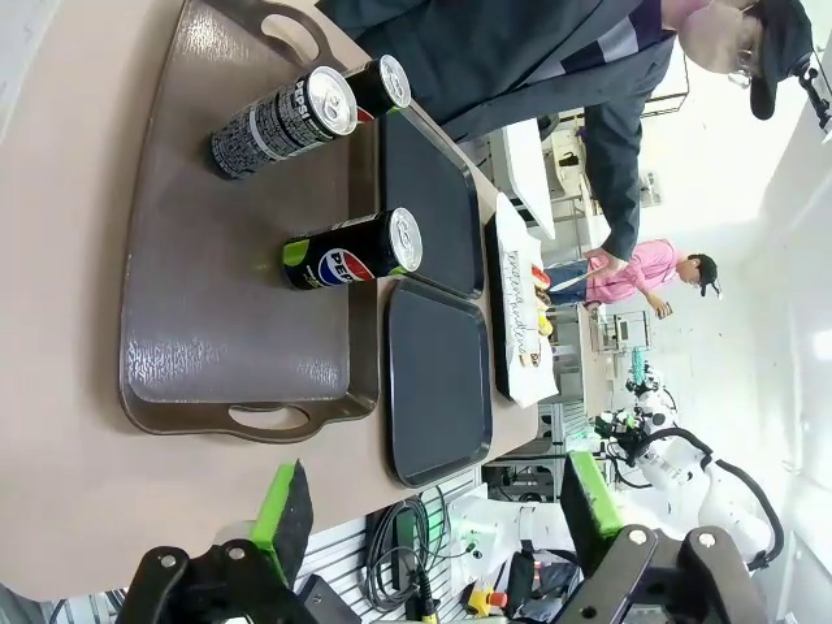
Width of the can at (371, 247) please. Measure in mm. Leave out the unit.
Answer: 47
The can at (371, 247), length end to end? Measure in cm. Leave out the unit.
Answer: 12.0
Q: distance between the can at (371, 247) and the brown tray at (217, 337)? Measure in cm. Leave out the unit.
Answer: 13.5
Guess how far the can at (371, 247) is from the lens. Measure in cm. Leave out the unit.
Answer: 34.8
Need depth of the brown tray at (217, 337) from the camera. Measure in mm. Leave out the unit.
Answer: 331
